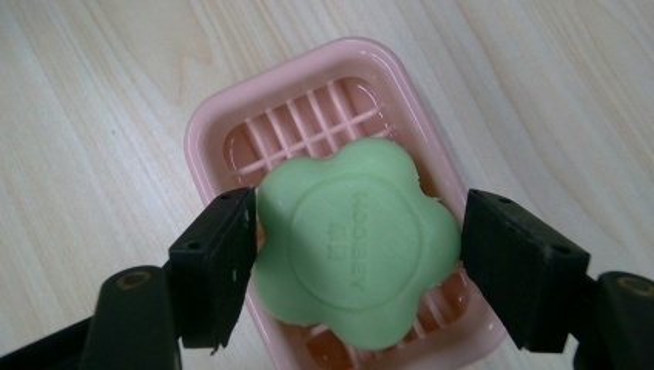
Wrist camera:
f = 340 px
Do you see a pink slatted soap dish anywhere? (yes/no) Yes
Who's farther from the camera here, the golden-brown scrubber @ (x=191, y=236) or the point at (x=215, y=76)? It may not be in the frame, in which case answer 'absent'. absent
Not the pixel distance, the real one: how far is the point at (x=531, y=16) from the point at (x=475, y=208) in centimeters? About 12.0 centimeters, straight-line.
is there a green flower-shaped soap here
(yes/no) Yes
